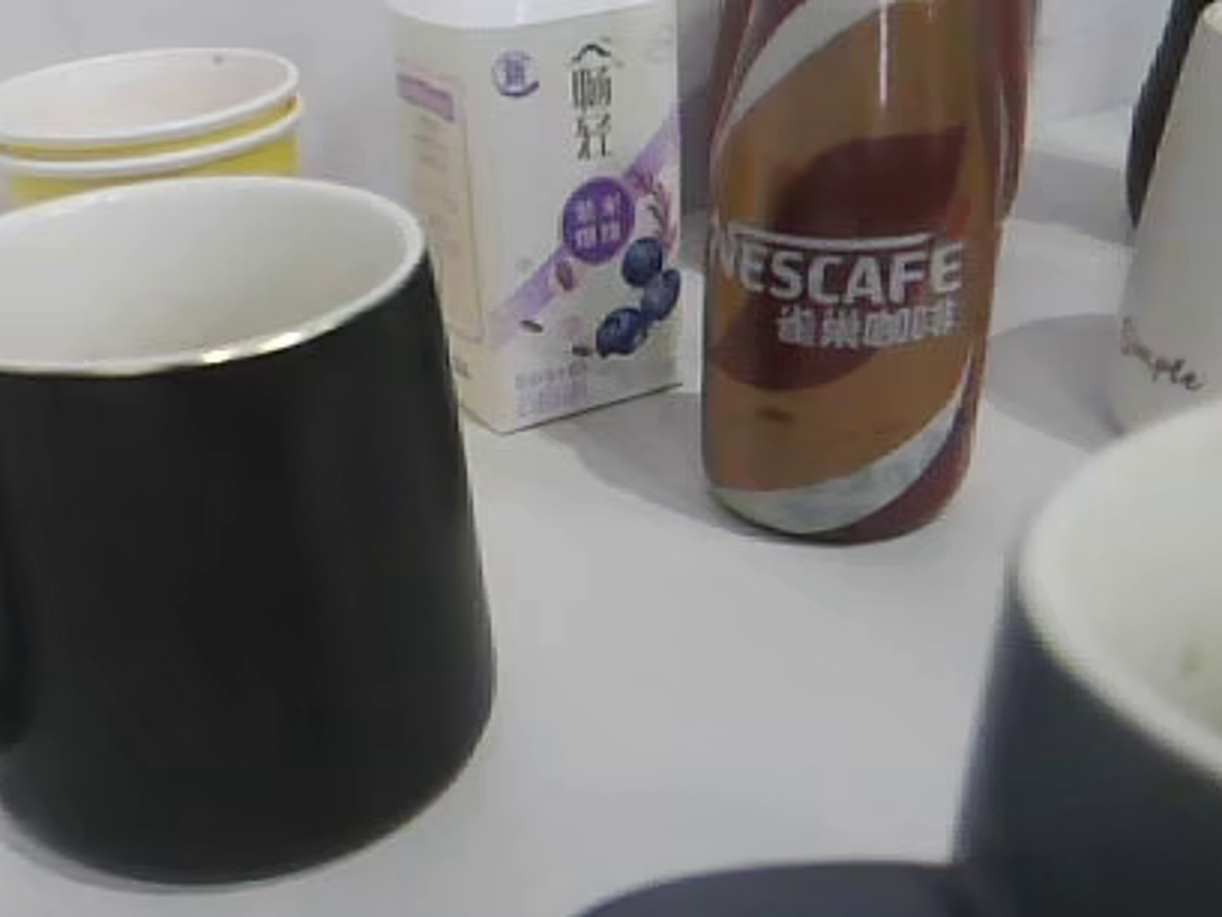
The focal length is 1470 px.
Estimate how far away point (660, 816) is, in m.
0.239
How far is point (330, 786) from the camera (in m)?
0.227
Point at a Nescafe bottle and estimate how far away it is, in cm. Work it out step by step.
Location: (864, 118)
Endpoints: (707, 263), (992, 274)
Span in pixels = √((992 - 707)² + (274 - 263)²) = 285 px
Real span ≈ 5.4 cm
Depth = focal length · real span / span in pixels = 1470 · 5.4 / 285 = 27.9 cm
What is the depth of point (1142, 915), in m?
0.075
